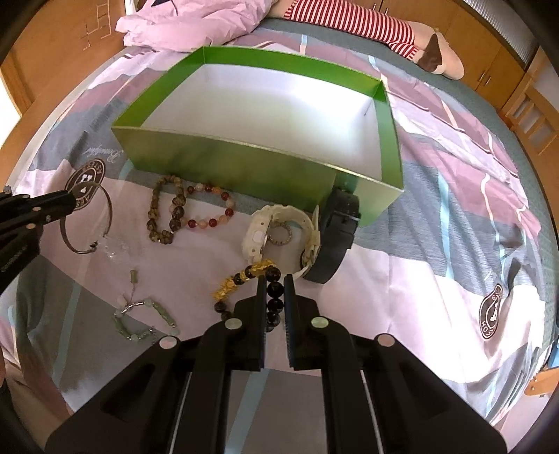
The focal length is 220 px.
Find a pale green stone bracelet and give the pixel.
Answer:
[140,321]

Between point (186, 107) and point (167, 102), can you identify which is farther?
point (186, 107)

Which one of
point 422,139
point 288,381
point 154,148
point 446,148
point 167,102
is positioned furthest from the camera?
point 446,148

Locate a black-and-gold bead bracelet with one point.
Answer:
(241, 279)

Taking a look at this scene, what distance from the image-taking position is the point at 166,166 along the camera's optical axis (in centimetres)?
19.4

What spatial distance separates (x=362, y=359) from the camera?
6.2 centimetres

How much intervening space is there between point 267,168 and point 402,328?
0.19m

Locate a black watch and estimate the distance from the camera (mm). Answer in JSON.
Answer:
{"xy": [335, 238], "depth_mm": 137}

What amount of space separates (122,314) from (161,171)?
0.15m

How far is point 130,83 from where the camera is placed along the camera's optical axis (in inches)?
11.18

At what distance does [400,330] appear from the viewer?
16.6 centimetres

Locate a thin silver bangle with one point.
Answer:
(105, 224)

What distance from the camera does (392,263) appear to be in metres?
0.19

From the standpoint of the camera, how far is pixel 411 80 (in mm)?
389

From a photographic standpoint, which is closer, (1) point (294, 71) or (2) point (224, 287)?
(2) point (224, 287)

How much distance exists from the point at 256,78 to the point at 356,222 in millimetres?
273

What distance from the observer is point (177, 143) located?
0.16 meters

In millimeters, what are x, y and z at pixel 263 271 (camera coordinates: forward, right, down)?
(126, -8, 26)

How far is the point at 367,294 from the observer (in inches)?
7.07

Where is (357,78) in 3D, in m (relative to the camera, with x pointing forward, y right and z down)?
(0.231, 0.113, -0.207)

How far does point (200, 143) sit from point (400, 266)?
0.22 metres

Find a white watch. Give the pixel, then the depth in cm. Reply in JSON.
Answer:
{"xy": [259, 231], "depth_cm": 15.8}
